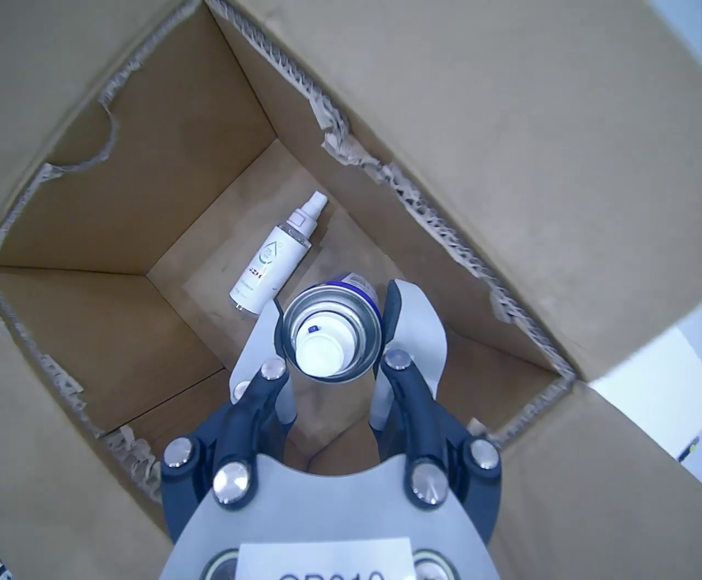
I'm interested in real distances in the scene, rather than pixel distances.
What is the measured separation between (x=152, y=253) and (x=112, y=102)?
169 mm

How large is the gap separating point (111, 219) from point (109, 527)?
0.733 ft

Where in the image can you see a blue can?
(328, 337)

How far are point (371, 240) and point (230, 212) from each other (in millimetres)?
159

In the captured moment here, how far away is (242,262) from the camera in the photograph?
29.2 centimetres

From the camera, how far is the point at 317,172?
255 mm

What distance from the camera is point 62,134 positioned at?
0.152 metres

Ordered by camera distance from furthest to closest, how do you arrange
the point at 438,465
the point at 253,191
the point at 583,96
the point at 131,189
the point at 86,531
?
the point at 253,191 → the point at 131,189 → the point at 86,531 → the point at 583,96 → the point at 438,465

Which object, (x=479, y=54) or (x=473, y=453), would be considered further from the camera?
(x=479, y=54)

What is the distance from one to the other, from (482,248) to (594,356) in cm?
7.7

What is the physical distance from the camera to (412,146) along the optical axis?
12.8cm

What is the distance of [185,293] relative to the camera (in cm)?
29.9

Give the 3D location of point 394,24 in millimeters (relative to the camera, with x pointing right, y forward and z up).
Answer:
(27, 117, 132)

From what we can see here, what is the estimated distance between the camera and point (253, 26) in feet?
0.438

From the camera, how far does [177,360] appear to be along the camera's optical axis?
25.0 centimetres

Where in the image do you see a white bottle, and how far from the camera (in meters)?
(275, 257), 0.259 meters

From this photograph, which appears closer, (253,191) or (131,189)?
(131,189)

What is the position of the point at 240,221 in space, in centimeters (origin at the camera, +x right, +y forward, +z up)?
(-11.2, 29.1, 7.9)

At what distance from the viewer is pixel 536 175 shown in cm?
11.9
